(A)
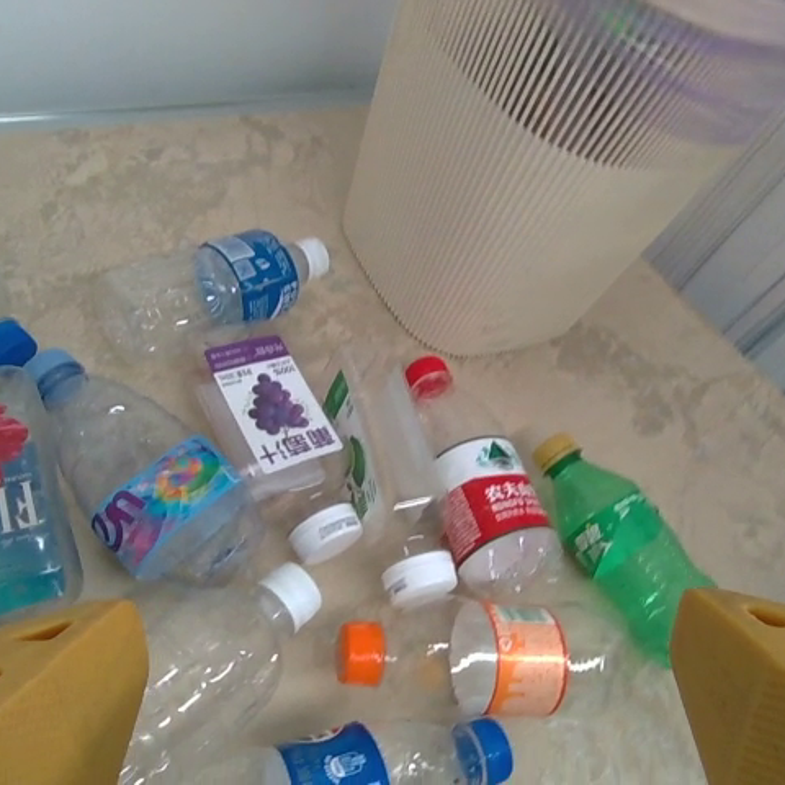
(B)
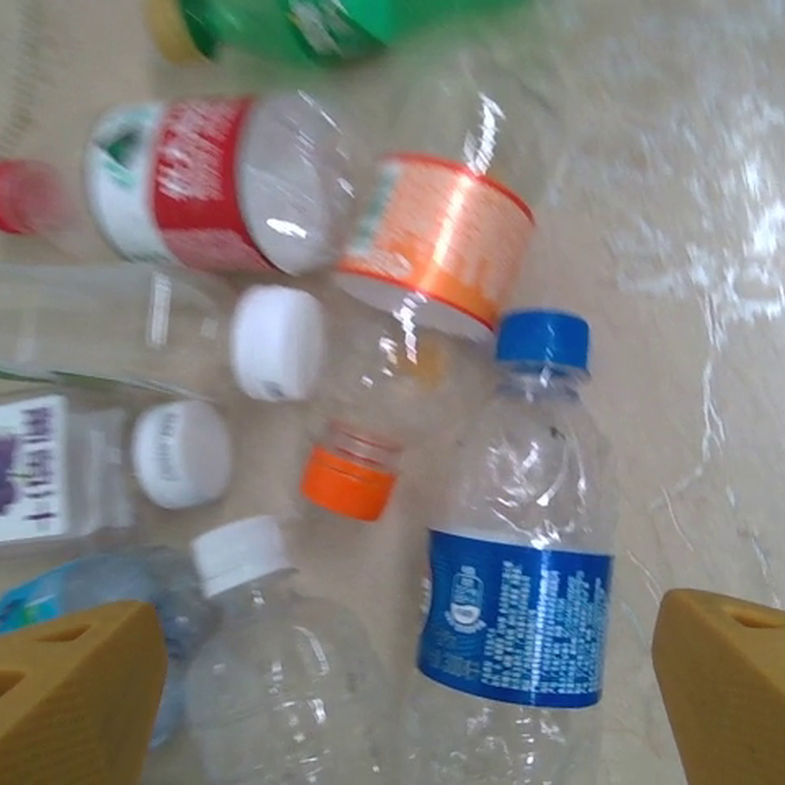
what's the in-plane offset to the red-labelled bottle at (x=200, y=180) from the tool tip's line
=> Left by 7 centimeters; up by 4 centimeters.
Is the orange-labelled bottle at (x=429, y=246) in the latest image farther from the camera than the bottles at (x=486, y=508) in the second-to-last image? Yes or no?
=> No.
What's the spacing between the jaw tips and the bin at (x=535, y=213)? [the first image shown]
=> Approximately 35 centimeters.
